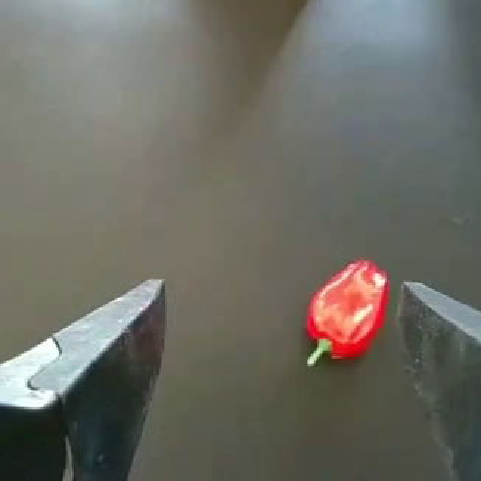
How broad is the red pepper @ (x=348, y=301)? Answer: 28 millimeters
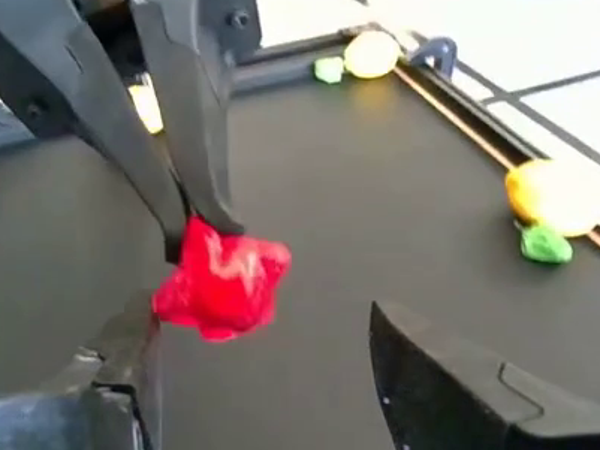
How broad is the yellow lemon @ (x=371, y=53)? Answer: 67 millimeters
